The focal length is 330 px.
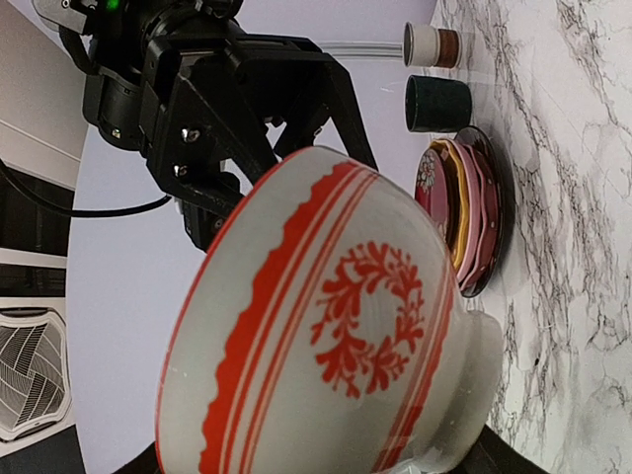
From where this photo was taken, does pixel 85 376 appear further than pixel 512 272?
Yes

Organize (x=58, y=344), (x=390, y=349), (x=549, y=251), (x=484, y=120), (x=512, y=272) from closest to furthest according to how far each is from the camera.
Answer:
(x=390, y=349) → (x=549, y=251) → (x=512, y=272) → (x=484, y=120) → (x=58, y=344)

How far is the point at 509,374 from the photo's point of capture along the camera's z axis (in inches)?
12.18

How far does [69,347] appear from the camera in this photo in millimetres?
718

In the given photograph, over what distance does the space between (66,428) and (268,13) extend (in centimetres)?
264.6

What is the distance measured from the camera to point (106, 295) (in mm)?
725

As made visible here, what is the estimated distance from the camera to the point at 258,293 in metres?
0.05

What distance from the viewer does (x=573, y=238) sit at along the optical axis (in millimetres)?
215

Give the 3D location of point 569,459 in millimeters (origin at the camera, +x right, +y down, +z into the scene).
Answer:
(196, 171, 175)

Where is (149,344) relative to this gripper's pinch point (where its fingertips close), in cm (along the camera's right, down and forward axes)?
(-41.4, 18.6, 60.8)

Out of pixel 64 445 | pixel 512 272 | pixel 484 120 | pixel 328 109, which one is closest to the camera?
pixel 328 109

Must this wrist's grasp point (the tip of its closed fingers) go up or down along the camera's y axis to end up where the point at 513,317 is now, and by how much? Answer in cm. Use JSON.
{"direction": "down", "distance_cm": 2.6}

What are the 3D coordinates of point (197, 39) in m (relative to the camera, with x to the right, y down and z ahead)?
(-0.054, -0.088, 0.119)

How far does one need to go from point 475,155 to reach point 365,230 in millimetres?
336

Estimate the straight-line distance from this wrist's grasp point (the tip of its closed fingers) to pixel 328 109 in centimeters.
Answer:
14.7

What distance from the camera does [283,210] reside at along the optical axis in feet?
0.19

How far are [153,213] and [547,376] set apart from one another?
2.671 feet

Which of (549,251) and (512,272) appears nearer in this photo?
(549,251)

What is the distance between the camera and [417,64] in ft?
1.51

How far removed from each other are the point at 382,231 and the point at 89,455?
112.0cm

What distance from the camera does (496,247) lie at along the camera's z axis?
329 mm

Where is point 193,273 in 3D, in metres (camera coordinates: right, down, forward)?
(-0.291, 0.065, 0.711)

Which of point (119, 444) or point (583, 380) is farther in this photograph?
point (119, 444)

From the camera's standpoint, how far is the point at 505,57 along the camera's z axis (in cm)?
29.9

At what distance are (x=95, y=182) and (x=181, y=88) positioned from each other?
0.88m

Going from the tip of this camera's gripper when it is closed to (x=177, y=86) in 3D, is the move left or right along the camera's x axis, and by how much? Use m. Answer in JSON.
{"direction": "left", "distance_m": 0.056}

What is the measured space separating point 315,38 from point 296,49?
69.5 cm
